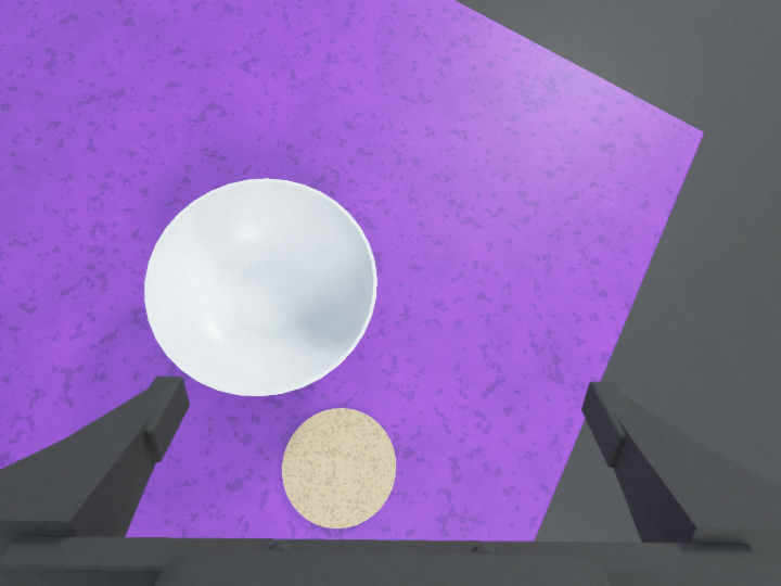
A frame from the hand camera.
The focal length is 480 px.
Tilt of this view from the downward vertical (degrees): 17
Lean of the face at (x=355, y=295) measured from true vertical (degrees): 38
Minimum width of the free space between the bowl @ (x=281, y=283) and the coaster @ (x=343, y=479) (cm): 4.4
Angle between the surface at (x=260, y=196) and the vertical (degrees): 25
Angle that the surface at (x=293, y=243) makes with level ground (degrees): 33
